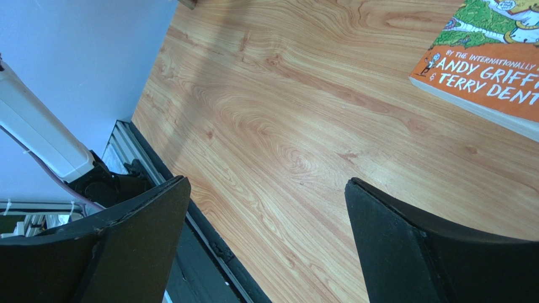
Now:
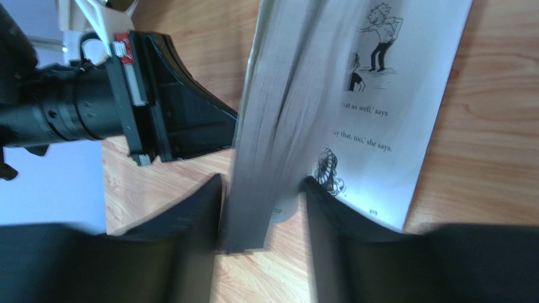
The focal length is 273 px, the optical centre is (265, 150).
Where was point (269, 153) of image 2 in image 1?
out of view
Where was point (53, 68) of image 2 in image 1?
moved
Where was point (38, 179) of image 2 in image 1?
[94, 36]
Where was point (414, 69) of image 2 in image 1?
out of view
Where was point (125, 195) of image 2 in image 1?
[182, 86]
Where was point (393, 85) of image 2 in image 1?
out of view
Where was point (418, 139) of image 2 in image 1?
out of view
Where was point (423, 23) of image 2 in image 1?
out of view
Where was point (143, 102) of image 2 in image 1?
out of view
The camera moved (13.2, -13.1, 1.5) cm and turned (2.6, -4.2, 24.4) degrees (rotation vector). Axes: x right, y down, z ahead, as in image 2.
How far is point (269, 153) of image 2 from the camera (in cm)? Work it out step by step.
Same point in image 1: out of view, so can't triangulate
Estimated depth ≈ 12.8 cm
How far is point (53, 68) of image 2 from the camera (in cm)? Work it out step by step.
Same point in image 1: it moved, so can't triangulate
Estimated depth ≈ 20.7 cm
